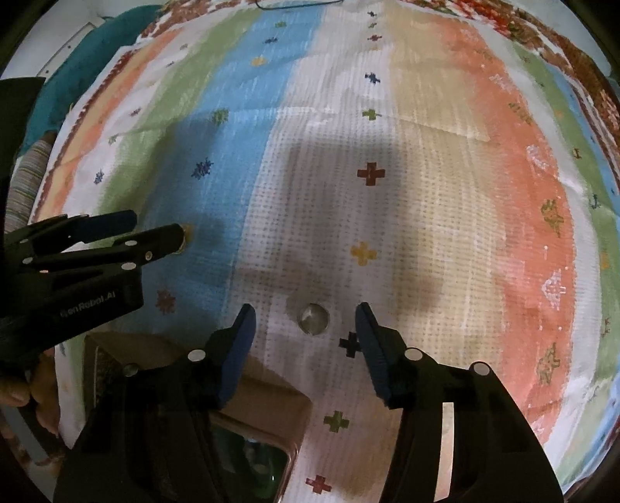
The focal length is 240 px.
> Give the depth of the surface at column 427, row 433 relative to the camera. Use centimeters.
4.3
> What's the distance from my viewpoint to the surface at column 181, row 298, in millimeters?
159
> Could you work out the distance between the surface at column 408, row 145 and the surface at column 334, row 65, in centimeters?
12.6
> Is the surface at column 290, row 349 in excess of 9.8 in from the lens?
No.
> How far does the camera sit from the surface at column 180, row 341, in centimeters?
15.2
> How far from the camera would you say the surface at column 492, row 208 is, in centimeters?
14.2
